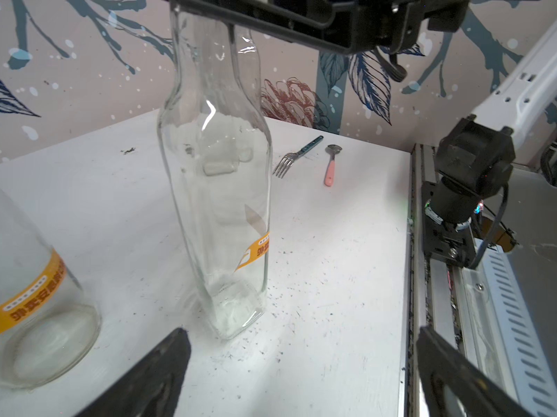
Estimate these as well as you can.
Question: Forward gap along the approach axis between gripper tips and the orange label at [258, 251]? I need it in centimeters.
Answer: about 8.1 cm

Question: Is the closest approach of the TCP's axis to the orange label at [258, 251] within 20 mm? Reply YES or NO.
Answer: NO

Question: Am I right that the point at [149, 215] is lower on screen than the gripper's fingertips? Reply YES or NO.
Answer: NO

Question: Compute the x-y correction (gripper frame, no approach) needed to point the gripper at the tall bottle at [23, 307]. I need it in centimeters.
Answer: 18.9 cm left, 4.2 cm down

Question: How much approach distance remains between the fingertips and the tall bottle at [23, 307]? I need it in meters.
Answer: about 0.050 m

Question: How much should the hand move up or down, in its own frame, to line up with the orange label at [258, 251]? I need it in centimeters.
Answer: 2.2 cm down

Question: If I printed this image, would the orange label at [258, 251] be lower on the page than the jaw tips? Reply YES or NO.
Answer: NO

